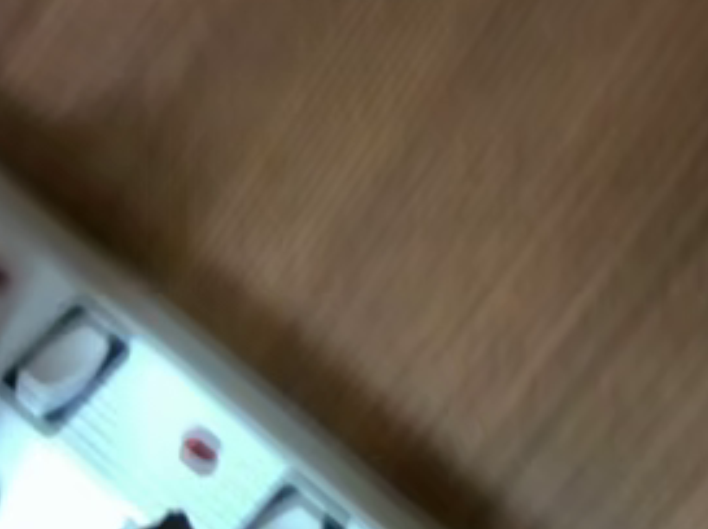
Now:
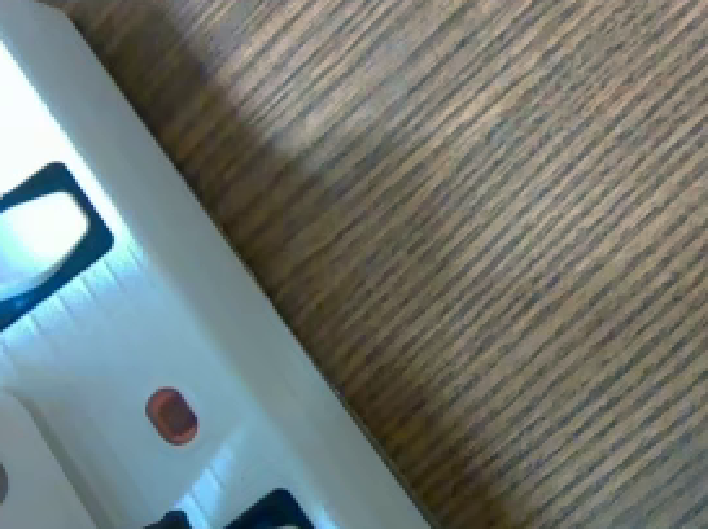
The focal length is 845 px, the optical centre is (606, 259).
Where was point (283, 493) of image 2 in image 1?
[78, 311]
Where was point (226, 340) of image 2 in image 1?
[24, 232]
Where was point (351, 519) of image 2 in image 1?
[128, 321]
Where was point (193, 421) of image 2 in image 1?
[7, 281]
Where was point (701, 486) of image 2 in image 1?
[359, 256]
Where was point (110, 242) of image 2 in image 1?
out of view
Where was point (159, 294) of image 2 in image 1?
out of view
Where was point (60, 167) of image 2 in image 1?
out of view
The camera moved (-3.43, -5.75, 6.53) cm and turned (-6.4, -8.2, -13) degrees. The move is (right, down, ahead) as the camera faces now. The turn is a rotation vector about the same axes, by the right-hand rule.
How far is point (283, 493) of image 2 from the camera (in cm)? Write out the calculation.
In image 1: (78, 311)
Lens distortion: small
Without the rotation = (78, 311) rotated by (6.4, 8.2, 13) degrees = (242, 118)
Disparity in y = 118 − 493 = -375 px
Pixels from centre = 118 − 259 = -141 px
Depth = (focal length × move down − pixels from centre × move ahead) / disparity = (845 × (-5.75) − (-141) × 6.53) / (-375) = (-4858.75 − (-920.73)) / (-375) = -3938.02 / (-375) = 10.5 cm
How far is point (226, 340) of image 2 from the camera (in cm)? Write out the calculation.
In image 1: (24, 232)
Lens distortion: too large to triangulate
Depth ≈ 10.9 cm
